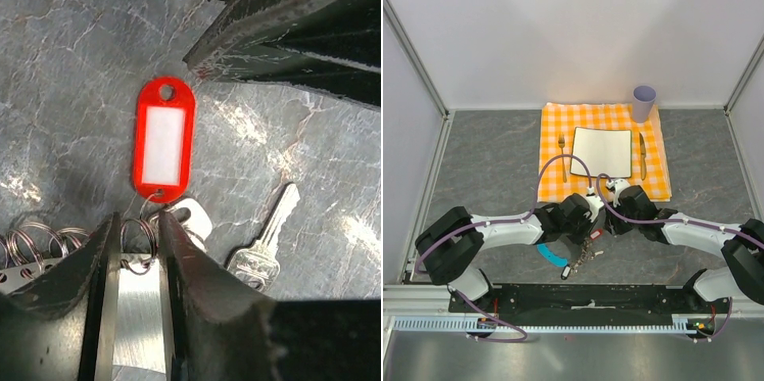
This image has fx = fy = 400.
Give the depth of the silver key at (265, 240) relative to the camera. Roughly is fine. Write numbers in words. one hundred eighty millimetres
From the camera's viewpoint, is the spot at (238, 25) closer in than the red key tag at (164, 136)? yes
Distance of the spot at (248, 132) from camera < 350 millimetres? yes
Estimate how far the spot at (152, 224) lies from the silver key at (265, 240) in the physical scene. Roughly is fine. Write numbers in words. fifty-one millimetres
